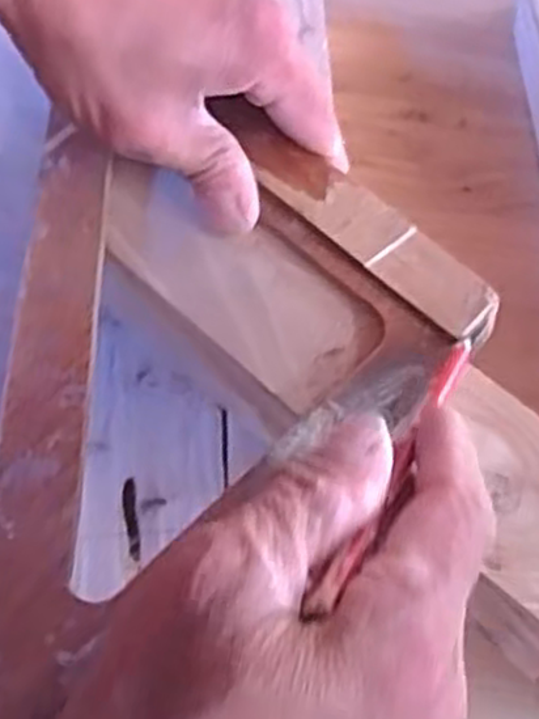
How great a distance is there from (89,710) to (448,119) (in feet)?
1.414

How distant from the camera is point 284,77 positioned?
342 mm

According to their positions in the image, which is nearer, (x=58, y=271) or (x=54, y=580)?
(x=54, y=580)

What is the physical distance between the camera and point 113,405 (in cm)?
41.0

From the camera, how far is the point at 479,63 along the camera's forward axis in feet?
1.882

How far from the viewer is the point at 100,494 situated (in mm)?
391

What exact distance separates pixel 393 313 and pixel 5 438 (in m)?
0.141

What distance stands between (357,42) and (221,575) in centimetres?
45.7

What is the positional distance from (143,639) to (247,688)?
27 mm

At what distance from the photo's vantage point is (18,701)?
0.288m

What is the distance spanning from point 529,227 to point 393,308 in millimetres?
202

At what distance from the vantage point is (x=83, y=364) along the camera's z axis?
340mm

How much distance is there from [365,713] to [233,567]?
1.64 inches

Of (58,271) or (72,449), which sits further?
(58,271)

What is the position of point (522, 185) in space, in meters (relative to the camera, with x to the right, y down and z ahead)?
(0.148, -0.102, 0.534)

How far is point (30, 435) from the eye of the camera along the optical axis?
32.8 centimetres

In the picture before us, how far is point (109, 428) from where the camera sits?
40.5 cm

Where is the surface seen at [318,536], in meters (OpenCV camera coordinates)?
(0.012, 0.042, 0.227)

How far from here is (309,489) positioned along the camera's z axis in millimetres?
232

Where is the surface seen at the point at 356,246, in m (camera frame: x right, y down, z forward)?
(0.034, -0.044, 0.360)
